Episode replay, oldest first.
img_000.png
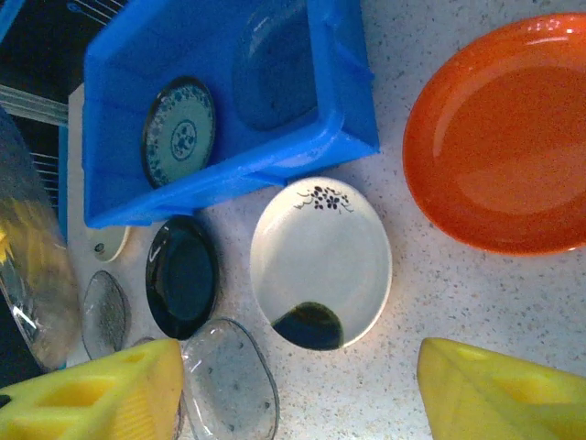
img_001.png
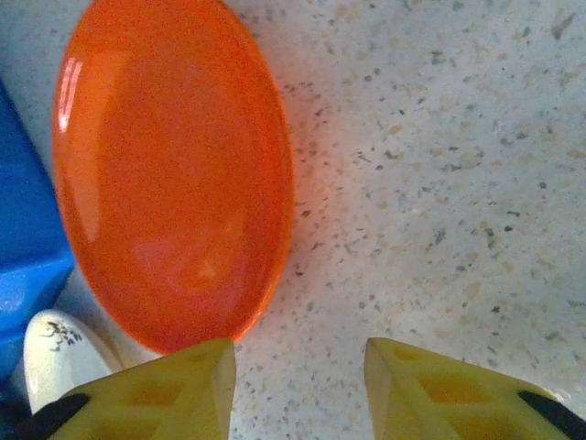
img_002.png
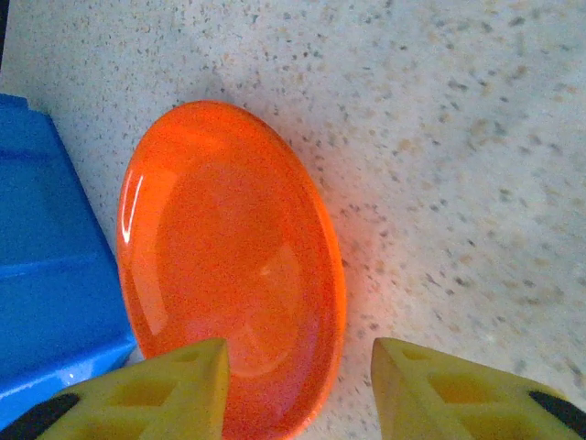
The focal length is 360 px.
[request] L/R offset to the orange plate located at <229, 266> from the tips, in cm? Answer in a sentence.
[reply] I'd say 3.2 centimeters left.
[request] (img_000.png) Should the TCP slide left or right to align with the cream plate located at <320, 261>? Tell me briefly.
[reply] Hmm, right.
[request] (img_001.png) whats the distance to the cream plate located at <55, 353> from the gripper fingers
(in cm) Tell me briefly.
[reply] approx 24.7 centimeters
